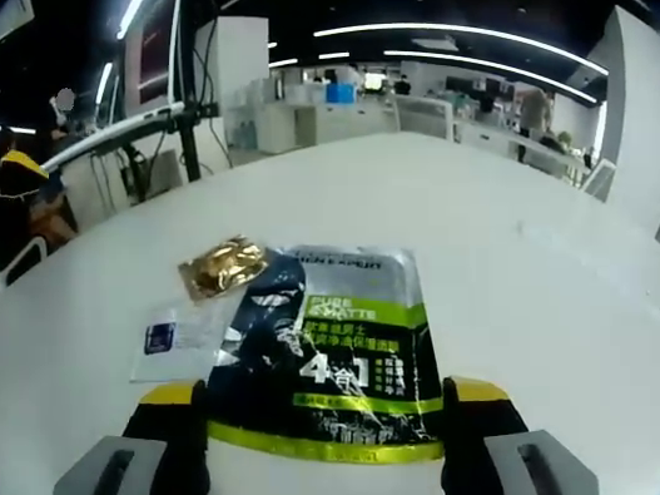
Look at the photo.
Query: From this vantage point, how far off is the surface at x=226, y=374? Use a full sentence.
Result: The surface at x=226, y=374 appears at a camera distance of 119 millimeters.
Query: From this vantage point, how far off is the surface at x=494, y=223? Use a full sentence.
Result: The surface at x=494, y=223 appears at a camera distance of 269 millimeters.
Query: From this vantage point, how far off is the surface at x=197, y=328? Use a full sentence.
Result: The surface at x=197, y=328 appears at a camera distance of 144 millimeters.
